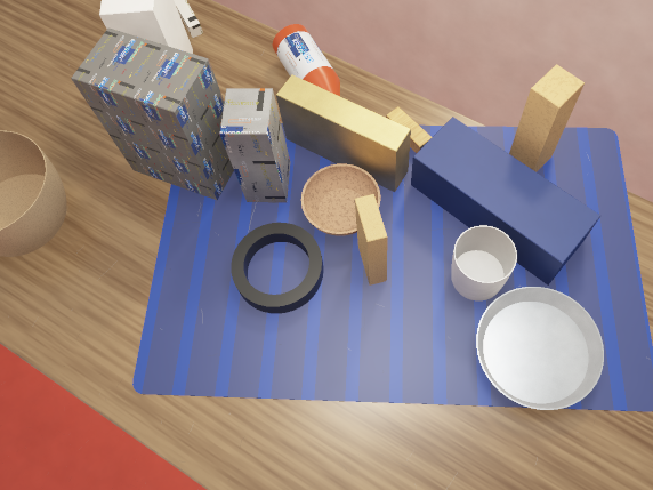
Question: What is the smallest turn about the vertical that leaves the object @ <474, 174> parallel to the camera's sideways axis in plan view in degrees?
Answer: 43

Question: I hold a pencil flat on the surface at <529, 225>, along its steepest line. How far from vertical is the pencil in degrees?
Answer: 90

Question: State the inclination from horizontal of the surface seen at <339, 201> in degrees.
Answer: 0

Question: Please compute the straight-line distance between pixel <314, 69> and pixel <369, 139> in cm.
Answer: 16

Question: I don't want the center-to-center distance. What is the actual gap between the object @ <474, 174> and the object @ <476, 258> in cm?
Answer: 1

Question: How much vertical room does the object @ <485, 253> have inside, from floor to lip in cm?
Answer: 6

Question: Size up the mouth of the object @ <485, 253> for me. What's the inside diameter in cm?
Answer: 6

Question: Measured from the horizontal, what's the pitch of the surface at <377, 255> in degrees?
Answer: 90

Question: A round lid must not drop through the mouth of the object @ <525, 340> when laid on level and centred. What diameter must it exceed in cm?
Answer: 13

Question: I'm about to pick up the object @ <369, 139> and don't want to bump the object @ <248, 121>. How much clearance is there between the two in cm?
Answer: 3

